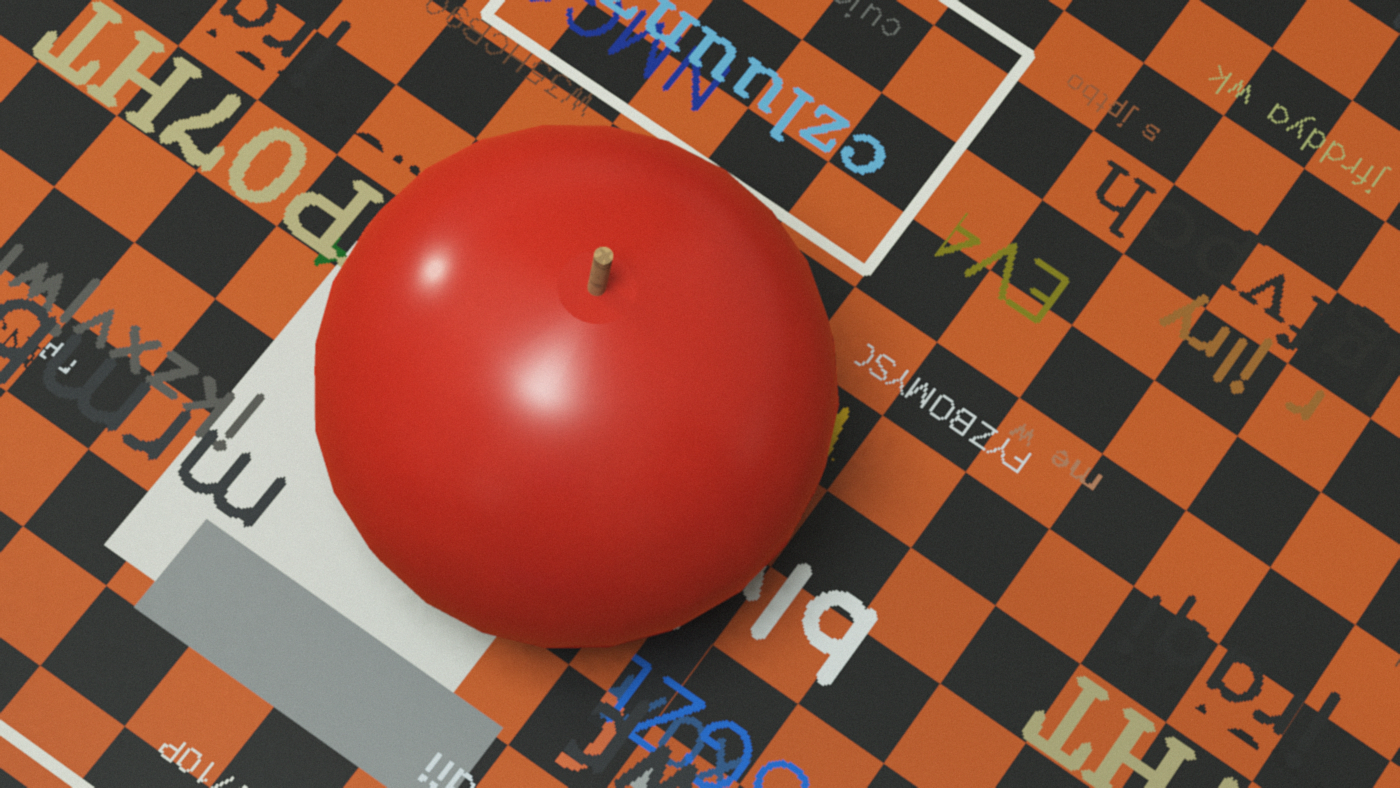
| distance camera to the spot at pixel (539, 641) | 51.5 centimetres |
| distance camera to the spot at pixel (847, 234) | 57.7 centimetres |
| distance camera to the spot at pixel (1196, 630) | 55.8 centimetres |
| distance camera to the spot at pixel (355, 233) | 56.7 centimetres |
